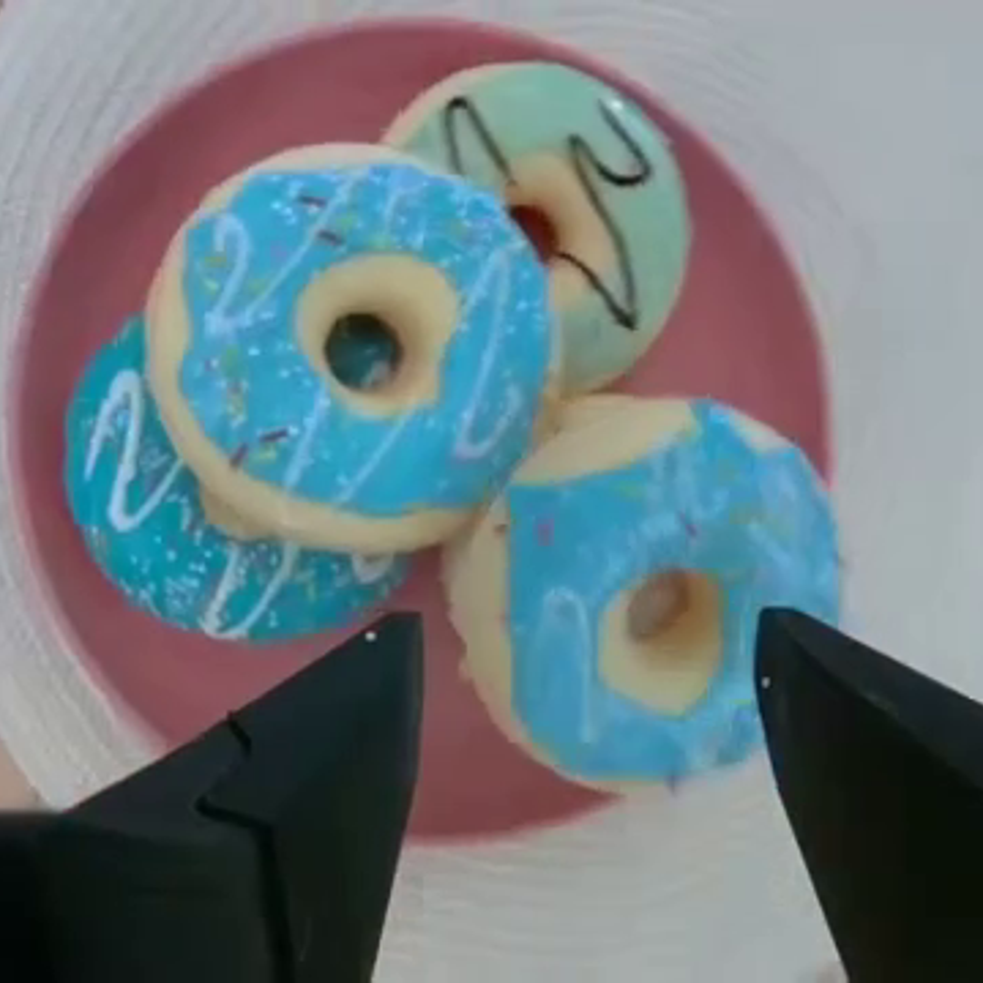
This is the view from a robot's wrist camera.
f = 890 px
Q: how far to strafe and how far to raise or lower to aim at the big white plate at (948, 329)
Answer in centimetres. Return JSON. Positive means left and up.
A: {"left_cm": -12.7, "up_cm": 1.1}
Q: how far is the green donut at (566, 197) in front of gripper along the direction its pointing
Answer in centimetres. Return JSON.
A: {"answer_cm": 12.6}
Q: Question for the scene: gripper goes 9 cm ahead in its facing direction — is the big white plate at (948, 329) still beyond it? Return JSON.
A: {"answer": true}
